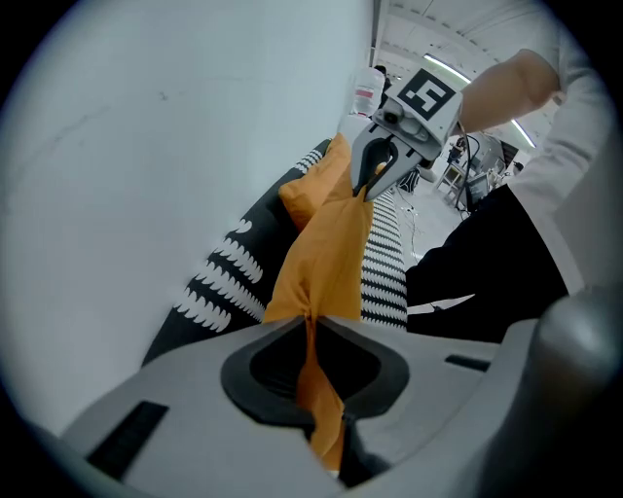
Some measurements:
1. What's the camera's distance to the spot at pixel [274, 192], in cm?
45.6 centimeters
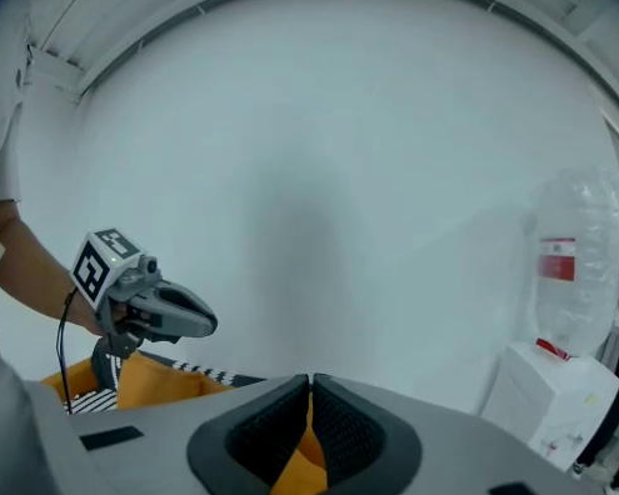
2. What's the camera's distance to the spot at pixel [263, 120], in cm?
63.5 centimeters
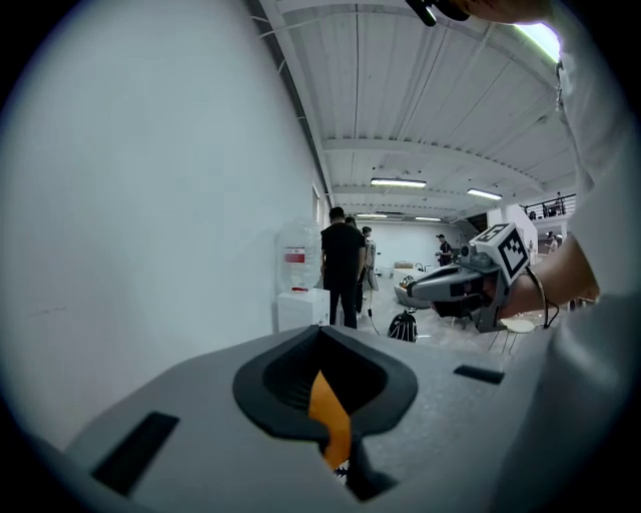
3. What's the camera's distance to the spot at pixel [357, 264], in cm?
183.9 centimeters
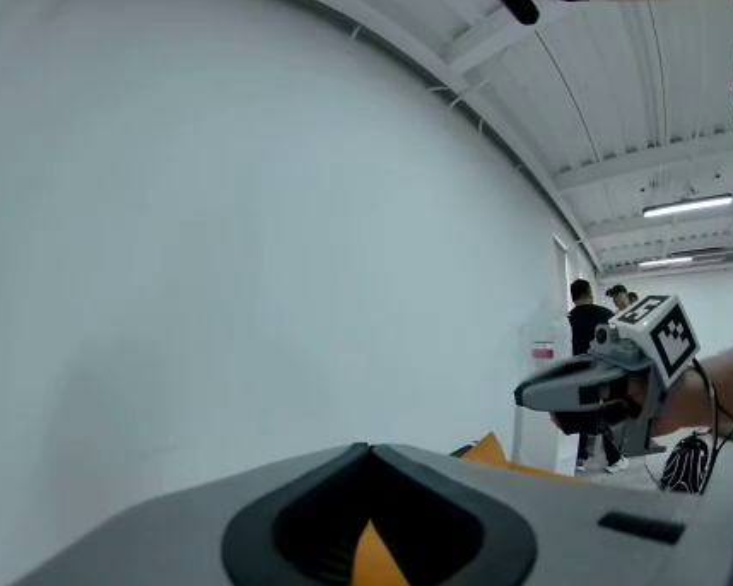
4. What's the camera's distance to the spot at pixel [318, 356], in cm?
77.8 centimeters
